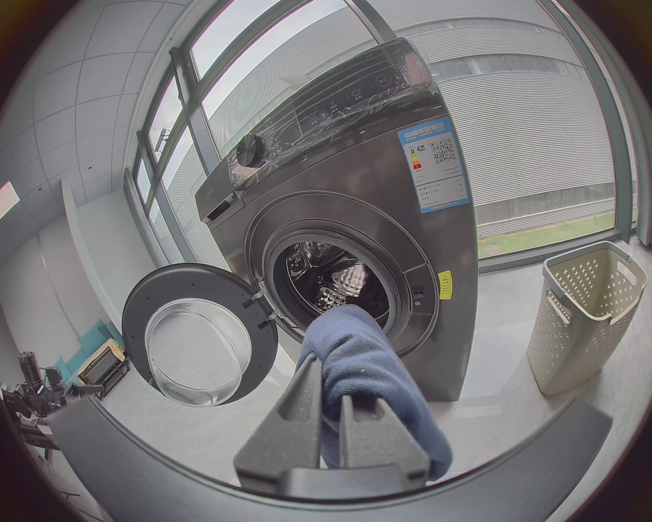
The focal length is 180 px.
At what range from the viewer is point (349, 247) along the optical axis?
0.955 feet

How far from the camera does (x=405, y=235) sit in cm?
24.2

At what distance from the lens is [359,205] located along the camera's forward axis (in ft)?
0.825

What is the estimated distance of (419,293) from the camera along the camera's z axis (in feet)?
0.920

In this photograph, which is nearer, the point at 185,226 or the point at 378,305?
the point at 378,305

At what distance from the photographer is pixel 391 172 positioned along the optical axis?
0.679 ft

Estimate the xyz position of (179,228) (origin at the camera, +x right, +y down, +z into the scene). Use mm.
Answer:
(-2115, -463, 2069)

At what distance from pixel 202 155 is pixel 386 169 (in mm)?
1617

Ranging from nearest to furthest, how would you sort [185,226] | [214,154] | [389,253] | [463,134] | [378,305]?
1. [389,253]
2. [378,305]
3. [463,134]
4. [214,154]
5. [185,226]

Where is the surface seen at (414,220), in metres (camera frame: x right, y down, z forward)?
(0.122, -0.055, 0.225)

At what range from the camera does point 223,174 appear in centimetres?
32.5

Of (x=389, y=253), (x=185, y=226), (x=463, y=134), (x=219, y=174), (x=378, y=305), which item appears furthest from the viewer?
(x=185, y=226)

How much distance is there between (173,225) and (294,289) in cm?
262.5

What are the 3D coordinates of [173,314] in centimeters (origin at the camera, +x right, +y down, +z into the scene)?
(-37.9, 13.4, 34.1)

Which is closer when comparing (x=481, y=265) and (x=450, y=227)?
(x=450, y=227)

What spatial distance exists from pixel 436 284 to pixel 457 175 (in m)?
0.164

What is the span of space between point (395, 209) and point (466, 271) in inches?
5.63

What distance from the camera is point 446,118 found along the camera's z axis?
0.147 meters

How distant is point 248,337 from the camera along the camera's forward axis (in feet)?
1.448

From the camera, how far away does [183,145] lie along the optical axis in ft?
4.303

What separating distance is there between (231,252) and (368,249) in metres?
0.373

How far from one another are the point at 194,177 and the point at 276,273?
5.912ft

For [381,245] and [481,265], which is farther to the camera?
[481,265]
